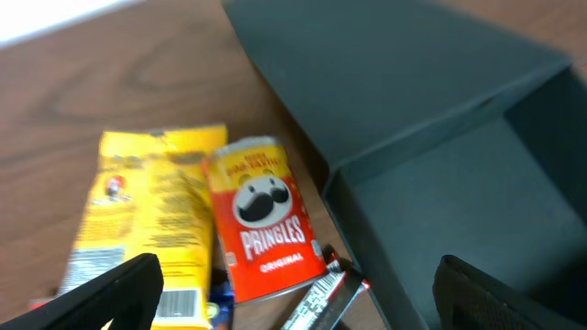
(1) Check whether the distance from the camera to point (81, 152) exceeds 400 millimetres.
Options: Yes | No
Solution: No
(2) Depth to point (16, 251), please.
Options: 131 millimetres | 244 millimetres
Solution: 244 millimetres
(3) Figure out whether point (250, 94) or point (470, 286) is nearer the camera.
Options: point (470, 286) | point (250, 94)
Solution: point (470, 286)
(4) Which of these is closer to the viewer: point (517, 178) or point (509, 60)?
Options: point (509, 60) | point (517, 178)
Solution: point (509, 60)
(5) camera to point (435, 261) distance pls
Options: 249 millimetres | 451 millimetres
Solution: 249 millimetres
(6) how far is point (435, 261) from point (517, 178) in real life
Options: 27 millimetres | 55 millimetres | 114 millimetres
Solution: 114 millimetres
